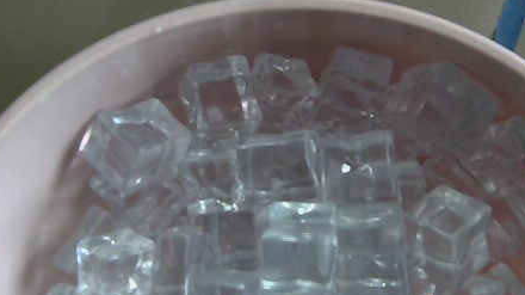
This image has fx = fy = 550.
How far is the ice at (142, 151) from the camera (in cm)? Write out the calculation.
Physical size ≈ 3.0 cm
Edge pixels: (101, 111), (169, 178)
Size in the image = sqrt((169 - 101)^2 + (178 - 111)^2) = 95 px
Distance from the camera = focal length * physical size / size in the image = 550 * 3.0 / 95 = 17.4 cm
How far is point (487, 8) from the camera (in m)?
0.226
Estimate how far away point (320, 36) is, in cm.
16.5
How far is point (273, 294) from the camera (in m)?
0.159
